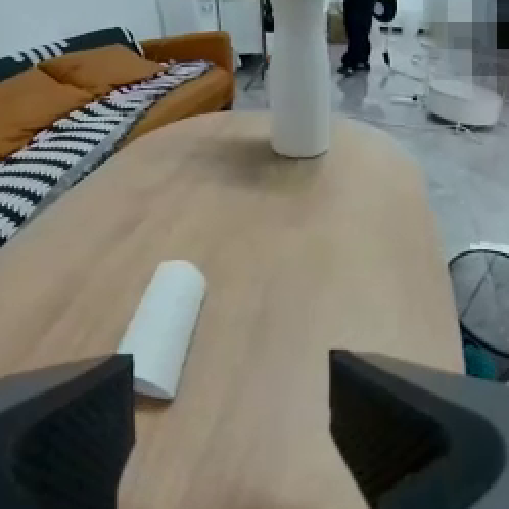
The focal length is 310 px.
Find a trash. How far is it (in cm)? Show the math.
Location: (166, 328)
Edge pixels: (131, 318), (190, 335)
Apparent span = sqrt((190 - 131)^2 + (335 - 318)^2) = 61 px
Real span: about 4.5 cm
Depth = focal length * real span / apparent span = 310 * 4.5 / 61 = 22.9 cm
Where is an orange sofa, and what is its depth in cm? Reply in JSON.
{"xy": [11, 148], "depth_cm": 79.4}
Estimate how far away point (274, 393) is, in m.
0.196
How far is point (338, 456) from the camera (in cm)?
15.7
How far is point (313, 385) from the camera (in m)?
0.197
